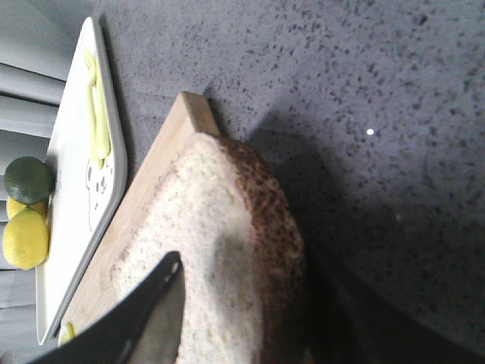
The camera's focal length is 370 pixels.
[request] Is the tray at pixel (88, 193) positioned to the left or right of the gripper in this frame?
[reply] Left.
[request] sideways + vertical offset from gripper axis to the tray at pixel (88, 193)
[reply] 0.150 m to the left / 0.073 m down.
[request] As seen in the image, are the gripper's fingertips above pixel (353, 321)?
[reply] Yes.
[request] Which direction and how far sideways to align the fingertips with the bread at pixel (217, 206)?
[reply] 0.010 m to the left.
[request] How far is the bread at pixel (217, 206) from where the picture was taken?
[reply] 0.113 m.
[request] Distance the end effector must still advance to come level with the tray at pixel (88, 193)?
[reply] 0.229 m.
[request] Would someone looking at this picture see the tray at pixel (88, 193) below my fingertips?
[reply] No.
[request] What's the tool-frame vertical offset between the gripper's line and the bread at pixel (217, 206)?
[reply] 0.021 m up.
